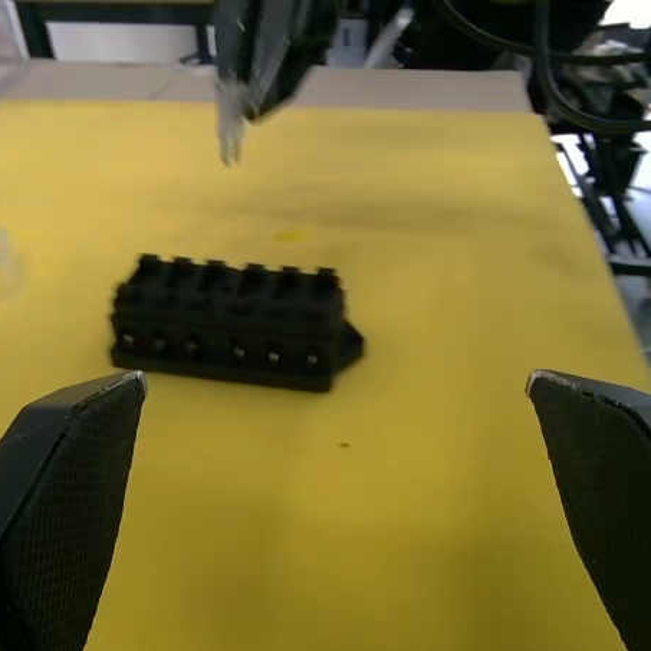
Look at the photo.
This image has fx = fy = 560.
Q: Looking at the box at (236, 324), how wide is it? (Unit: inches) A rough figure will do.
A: 2 inches.
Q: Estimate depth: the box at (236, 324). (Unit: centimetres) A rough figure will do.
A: 21 centimetres.
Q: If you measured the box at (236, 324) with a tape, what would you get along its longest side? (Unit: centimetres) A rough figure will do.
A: 10 centimetres.
